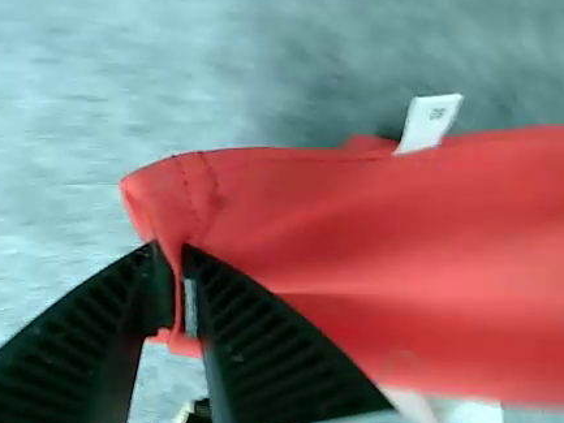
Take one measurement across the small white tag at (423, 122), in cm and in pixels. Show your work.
True size ≈ 1.4 cm
Edge pixels: (406, 118), (447, 130)
Size in pixels = √((447 − 406)² + (130 − 118)²) = 43 px
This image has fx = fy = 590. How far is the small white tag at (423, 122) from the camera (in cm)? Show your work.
Distance from the camera = focal length × true size / size in pixels = 590 × 1.4 / 43 = 19.2 cm
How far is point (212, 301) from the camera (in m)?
0.11
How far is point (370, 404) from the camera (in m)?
0.08
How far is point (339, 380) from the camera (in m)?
0.09
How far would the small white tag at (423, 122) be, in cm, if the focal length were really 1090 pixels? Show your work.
Distance from the camera = focal length × true size / size in pixels = 1090 × 1.4 / 43 = 35.5 cm
